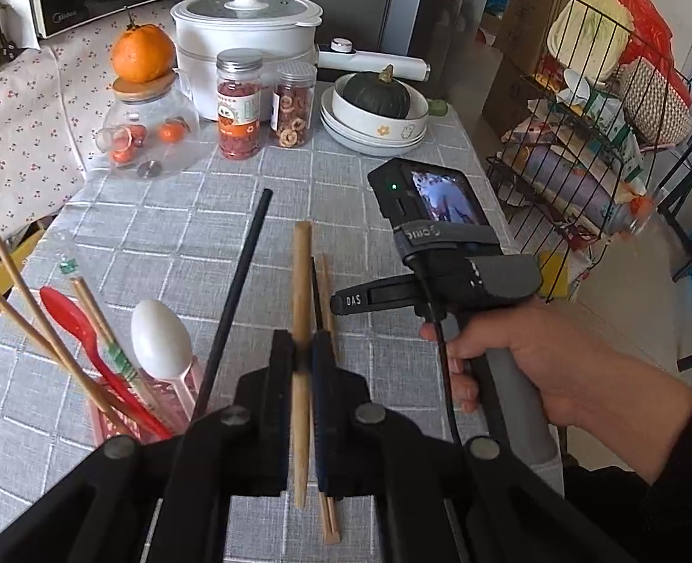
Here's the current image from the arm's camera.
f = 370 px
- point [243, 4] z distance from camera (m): 0.42
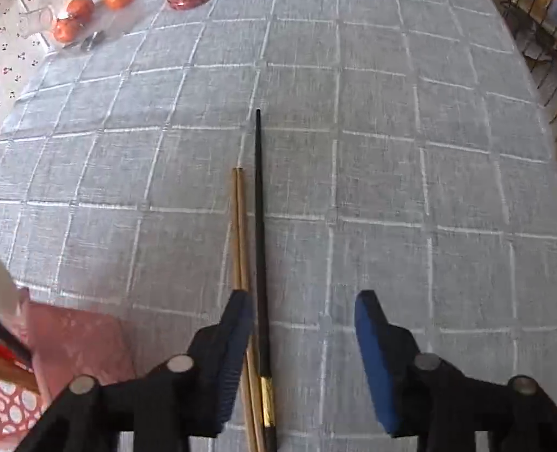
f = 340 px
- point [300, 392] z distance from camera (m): 0.19
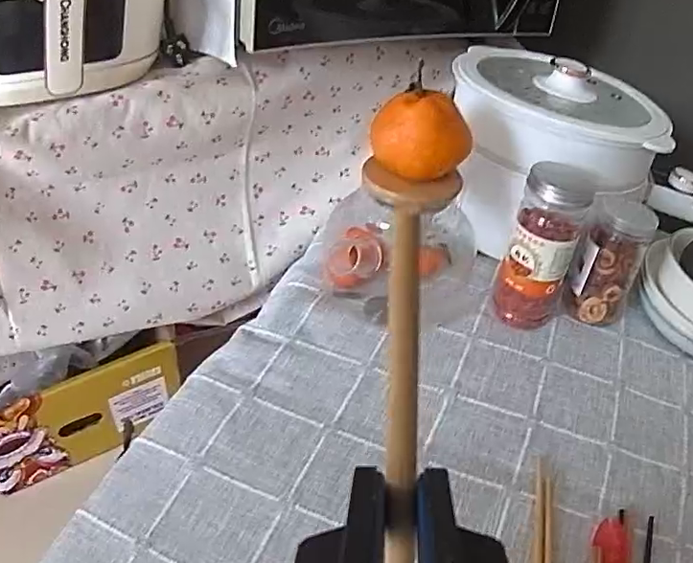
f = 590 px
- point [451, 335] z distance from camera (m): 0.51
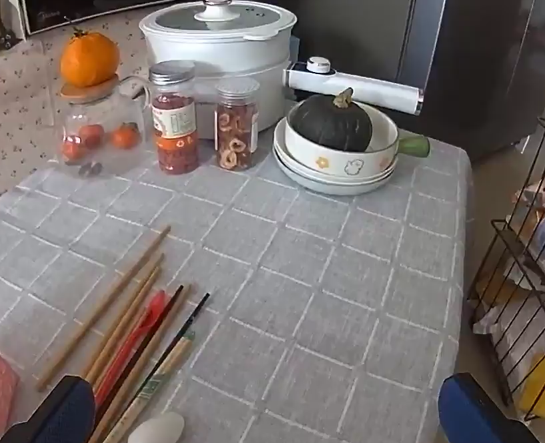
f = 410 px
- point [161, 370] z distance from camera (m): 0.33
